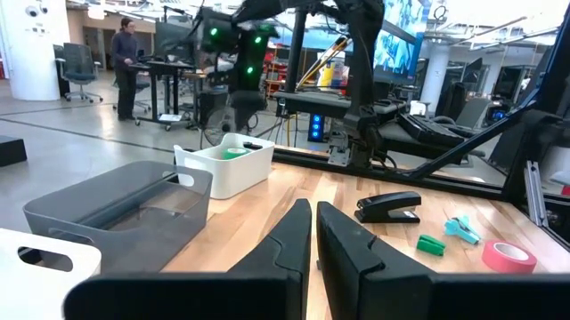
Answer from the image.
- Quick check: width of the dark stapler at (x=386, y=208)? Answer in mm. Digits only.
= 55
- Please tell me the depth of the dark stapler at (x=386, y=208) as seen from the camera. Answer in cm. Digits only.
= 52.9
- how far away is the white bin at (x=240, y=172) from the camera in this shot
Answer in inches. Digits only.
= 23.4
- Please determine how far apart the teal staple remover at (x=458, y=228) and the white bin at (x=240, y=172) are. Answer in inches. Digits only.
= 16.7
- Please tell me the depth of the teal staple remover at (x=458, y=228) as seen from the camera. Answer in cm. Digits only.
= 51.9
